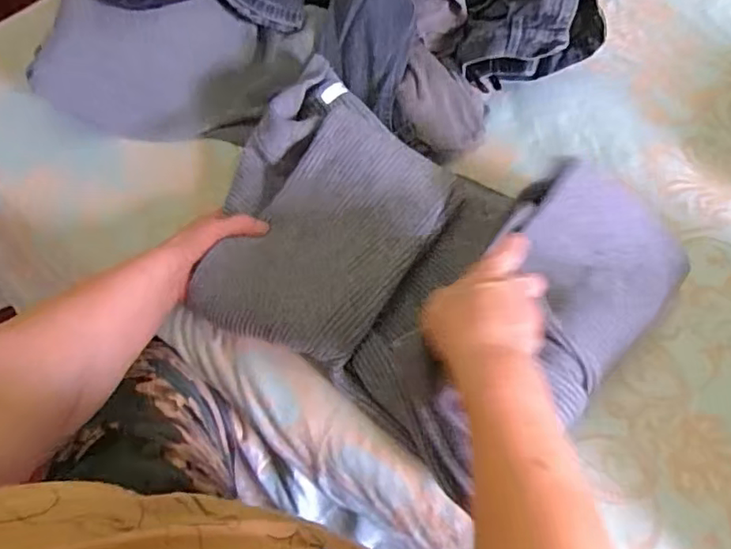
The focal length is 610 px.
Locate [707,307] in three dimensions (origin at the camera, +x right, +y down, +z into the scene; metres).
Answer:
(0.361, 0.035, 0.634)

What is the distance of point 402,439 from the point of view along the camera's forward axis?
1.838 ft

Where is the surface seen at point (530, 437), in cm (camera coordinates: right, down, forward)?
(9.7, 9.6, 35.5)

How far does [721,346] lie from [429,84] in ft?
1.443

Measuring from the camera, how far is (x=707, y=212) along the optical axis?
0.703m

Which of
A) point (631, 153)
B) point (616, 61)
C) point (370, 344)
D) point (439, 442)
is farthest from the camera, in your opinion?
point (616, 61)

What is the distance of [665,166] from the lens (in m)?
0.747

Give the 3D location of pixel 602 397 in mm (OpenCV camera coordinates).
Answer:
(227, 118, 578)

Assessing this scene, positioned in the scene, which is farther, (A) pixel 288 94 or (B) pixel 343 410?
(A) pixel 288 94

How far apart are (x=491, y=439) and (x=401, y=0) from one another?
59.0 centimetres

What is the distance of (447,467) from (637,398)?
0.210 m

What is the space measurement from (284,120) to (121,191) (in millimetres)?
231

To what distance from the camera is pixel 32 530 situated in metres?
0.271

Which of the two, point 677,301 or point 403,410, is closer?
point 403,410

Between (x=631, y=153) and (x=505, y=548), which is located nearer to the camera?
(x=505, y=548)

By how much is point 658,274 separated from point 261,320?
384mm

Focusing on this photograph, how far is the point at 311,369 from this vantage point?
0.590 metres

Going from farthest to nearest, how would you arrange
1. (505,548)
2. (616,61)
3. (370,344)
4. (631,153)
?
(616,61), (631,153), (370,344), (505,548)

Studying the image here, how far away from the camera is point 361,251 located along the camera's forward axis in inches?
23.74

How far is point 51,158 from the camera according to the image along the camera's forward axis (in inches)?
30.27

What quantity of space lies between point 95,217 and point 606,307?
1.936 ft

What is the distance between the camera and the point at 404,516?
0.574 meters

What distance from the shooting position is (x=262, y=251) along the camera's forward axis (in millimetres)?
618
